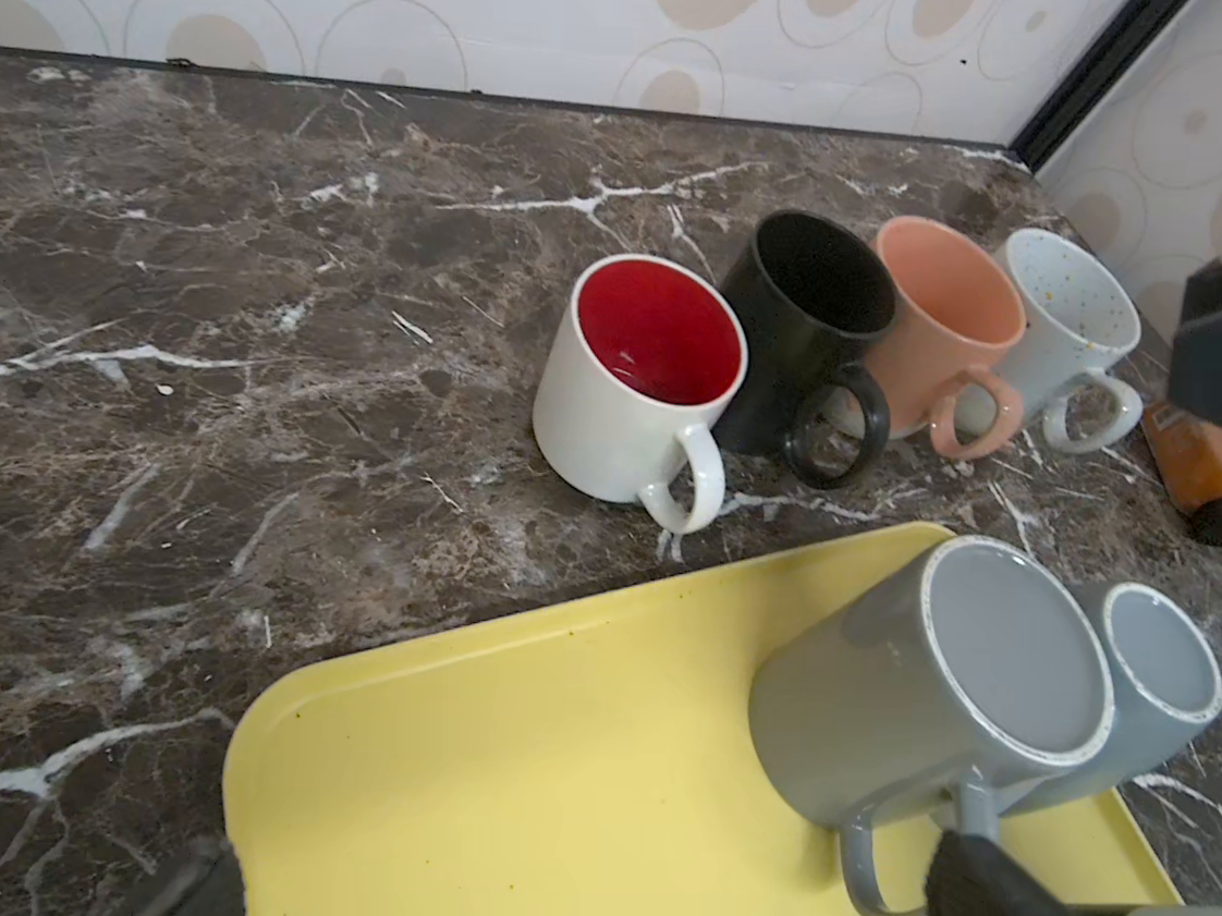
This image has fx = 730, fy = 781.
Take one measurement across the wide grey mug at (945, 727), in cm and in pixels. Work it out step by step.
Real size ~ 12.8 cm
Edges: (809, 818), (1091, 630)
Size in pixels = sqrt((1091 - 809)**2 + (818 - 630)**2) = 339 px
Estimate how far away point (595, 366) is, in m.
0.30
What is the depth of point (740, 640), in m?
0.35
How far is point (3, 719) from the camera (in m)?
0.25
